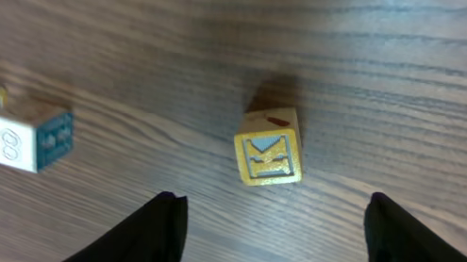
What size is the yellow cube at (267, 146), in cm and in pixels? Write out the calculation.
Physical size ≈ 3.9 cm
Edges: (264, 110), (271, 184)
Apparent size = √((271 − 264)² + (184 − 110)²) = 74 px
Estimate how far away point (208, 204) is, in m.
0.20
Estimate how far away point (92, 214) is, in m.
0.21
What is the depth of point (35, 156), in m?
0.17
